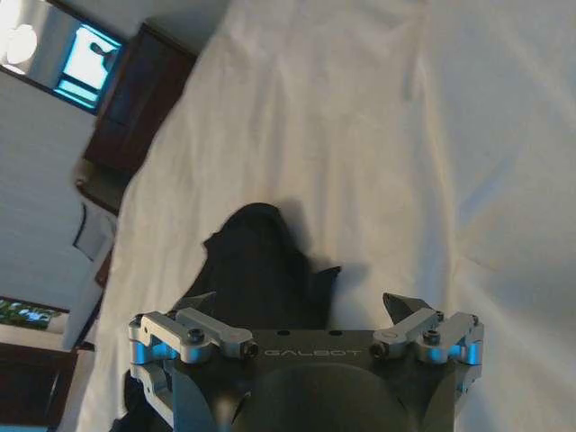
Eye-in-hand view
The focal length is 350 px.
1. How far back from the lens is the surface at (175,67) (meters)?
2.653
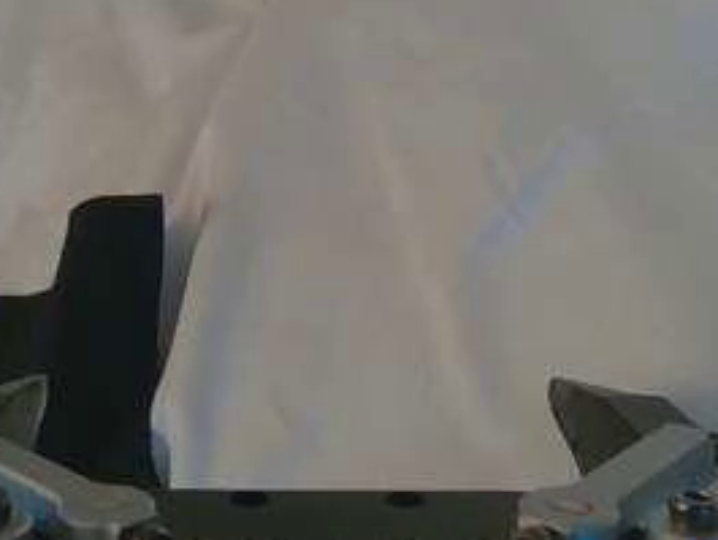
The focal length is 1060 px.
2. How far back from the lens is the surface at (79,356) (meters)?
0.314
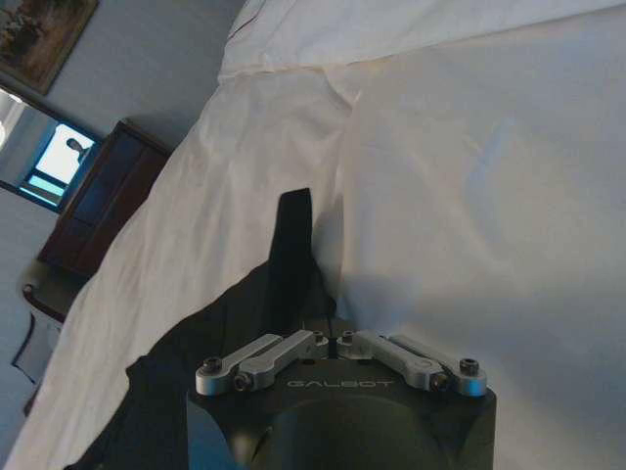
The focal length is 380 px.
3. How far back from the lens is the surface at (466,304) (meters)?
0.192
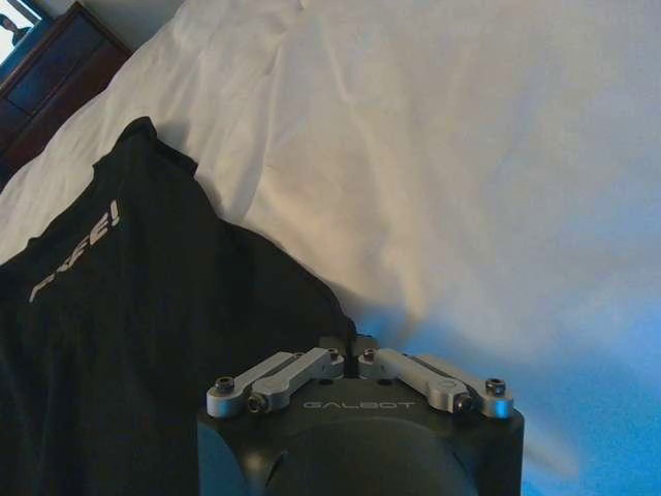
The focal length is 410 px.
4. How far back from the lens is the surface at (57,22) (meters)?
2.421
